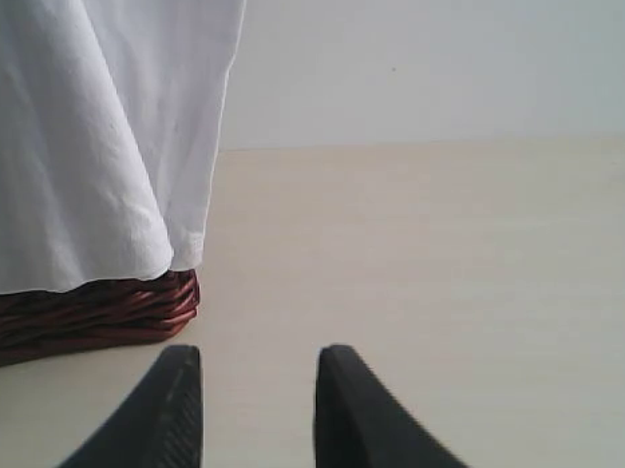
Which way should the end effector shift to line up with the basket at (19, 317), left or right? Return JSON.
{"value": "left"}
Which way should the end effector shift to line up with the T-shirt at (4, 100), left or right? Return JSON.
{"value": "left"}
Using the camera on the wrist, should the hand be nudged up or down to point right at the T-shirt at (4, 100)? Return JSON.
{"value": "up"}
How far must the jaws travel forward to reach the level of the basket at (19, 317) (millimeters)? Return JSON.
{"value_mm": 262}
